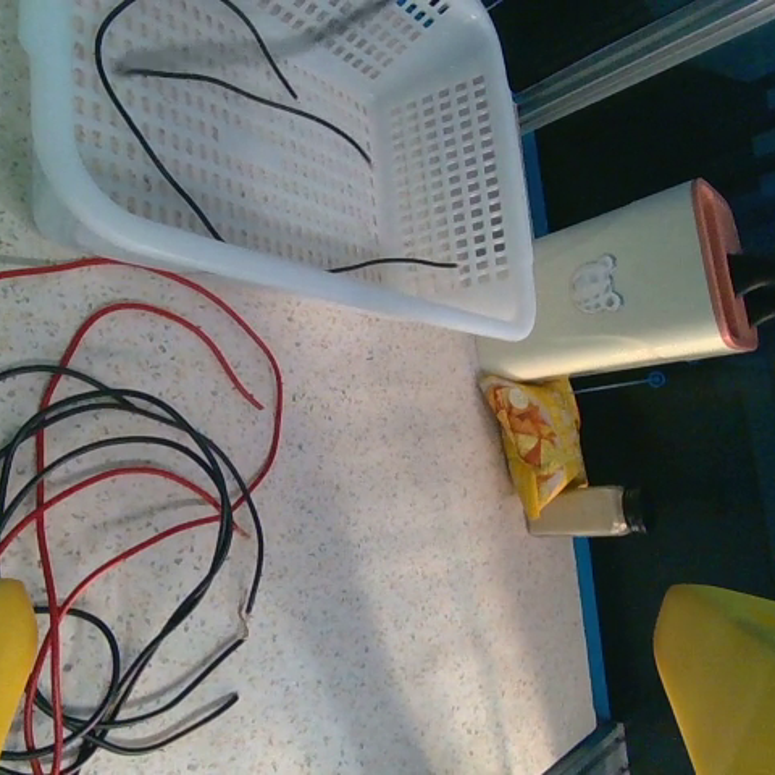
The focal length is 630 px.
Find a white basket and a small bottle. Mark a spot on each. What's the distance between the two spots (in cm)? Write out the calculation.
White basket: pixel (410, 81), depth ~ 49.8 cm
Small bottle: pixel (590, 512), depth ~ 55.4 cm
Difference across the image ~ 39.1 cm
Depth difference = 55.4 - 49.8 = 5.6 cm
Distance = sqrt(difference across the image**2 + depth difference**2) = sqrt(39.1**2 + 5.6**2) = 39.5 cm
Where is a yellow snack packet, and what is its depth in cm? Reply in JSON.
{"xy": [536, 415], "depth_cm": 56.9}
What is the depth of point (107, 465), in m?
0.308
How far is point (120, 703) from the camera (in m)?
0.287
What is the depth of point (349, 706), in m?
0.397
